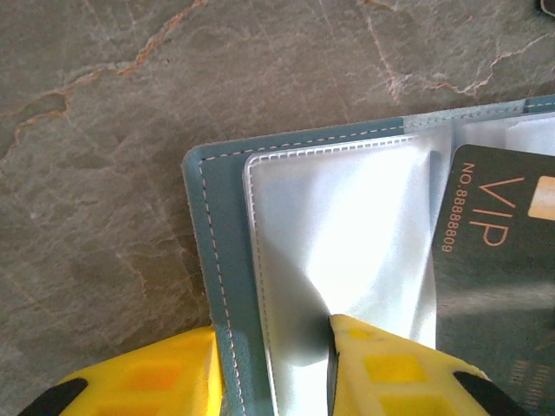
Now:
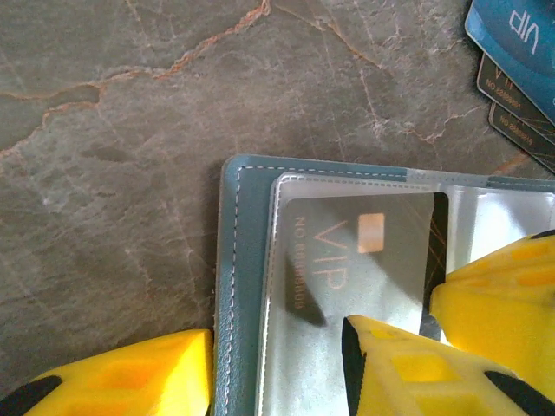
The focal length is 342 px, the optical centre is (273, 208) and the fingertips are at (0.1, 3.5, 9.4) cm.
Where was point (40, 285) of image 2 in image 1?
[42, 293]
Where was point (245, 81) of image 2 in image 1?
[222, 59]
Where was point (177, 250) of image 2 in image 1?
[169, 250]
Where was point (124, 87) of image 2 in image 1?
[89, 89]
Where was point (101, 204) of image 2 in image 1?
[86, 213]
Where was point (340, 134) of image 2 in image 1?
[345, 102]
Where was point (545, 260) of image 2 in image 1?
out of view
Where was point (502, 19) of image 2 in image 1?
out of view
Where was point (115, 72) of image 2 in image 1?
[78, 74]
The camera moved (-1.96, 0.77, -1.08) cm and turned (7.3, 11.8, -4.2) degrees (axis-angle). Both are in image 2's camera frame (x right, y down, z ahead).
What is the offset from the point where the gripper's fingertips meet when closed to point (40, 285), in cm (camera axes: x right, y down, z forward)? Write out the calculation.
Match in image 1: (42, 293)
Lens distortion: small
With the camera's turn undone = (42, 293) rotated by (-7.3, -11.8, 4.2) degrees = (-103, 339)
Shift in x = -103 − 40 = -143 px
Pixels from centre = -103 − 273 = -376 px
Depth = (focal length × move right − pixels from centre × move ahead) ÷ shift = (342 × (-1.96) − (-376) × (-1.08)) ÷ (-143) = (-670.32 − 406.08) ÷ (-143) = -1076.4 ÷ (-143) = 7.5 cm
Right of the camera = (x − centre x) × depth ÷ focal length = (40 − 273) × 7.5 ÷ 342 = -5.1 cm
Down from the camera = (y − centre y) × depth ÷ focal length = (285 − 208) × 7.5 ÷ 342 = 1.7 cm
Offset = (right, down, depth) − fingertips = (-5.1, 1.7, 7.5) − (0.1, 3.5, 9.4) = (-5.2, -1.8, -1.9) cm
Between the fingers? no
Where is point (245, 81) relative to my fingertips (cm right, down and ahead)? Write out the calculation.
Match in image 1: (222, 59)
Lens distortion: small
With the camera's turn undone = (222, 59) rotated by (-7.3, -11.8, 4.2) degrees = (161, 97)
Shift in x = 161 − 245 = -84 px
Pixels from centre = 161 − 273 = -112 px
Depth = (focal length × move right − pixels from centre × move ahead) ÷ shift = (342 × (-1.96) − (-112) × (-1.08)) ÷ (-84) = (-670.32 − 120.96) ÷ (-84) = -791.28 ÷ (-84) = 9.4 cm
Right of the camera = (x − centre x) × depth ÷ focal length = (245 − 273) × 9.4 ÷ 342 = -0.8 cm
Down from the camera = (y − centre y) × depth ÷ focal length = (81 − 208) × 9.4 ÷ 342 = -3.5 cm
Offset = (right, down, depth) − fingertips = (-0.8, -3.5, 9.4) − (0.1, 3.5, 9.4) = (-0.9, -7.0, 0.0) cm
Between the fingers? no
